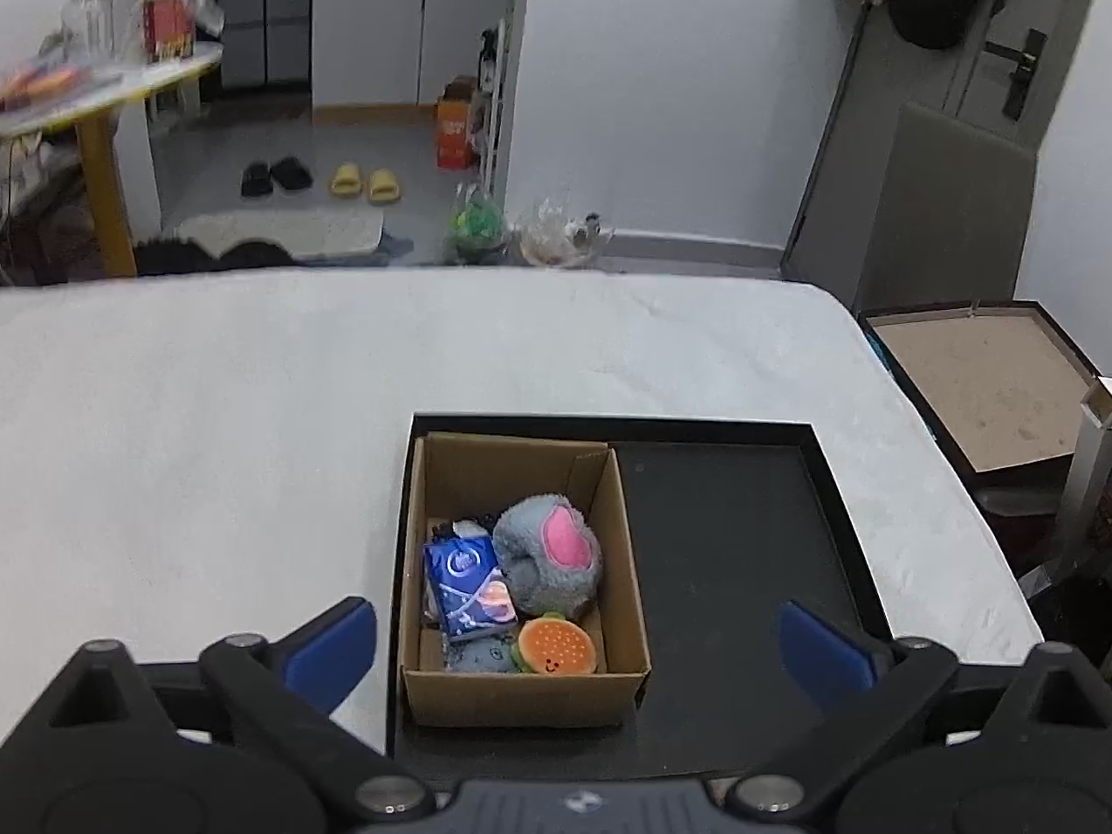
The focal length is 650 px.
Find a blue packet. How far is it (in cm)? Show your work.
Pixel: (470, 592)
Edges: (450, 535), (483, 637)
Span in the image = sqrt((483 - 450)^2 + (637 - 535)^2) = 107 px
Real span: about 7.1 cm
Depth = focal length * real span / span in the image = 650 * 7.1 / 107 = 43.1 cm
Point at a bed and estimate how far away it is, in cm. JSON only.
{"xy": [152, 426], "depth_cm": 53.7}
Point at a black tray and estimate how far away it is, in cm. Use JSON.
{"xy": [728, 548], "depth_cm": 52.6}
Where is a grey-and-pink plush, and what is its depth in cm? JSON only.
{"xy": [549, 553], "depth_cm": 41.1}
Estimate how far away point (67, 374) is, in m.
0.567
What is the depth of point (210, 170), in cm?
188.5
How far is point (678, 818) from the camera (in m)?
0.054
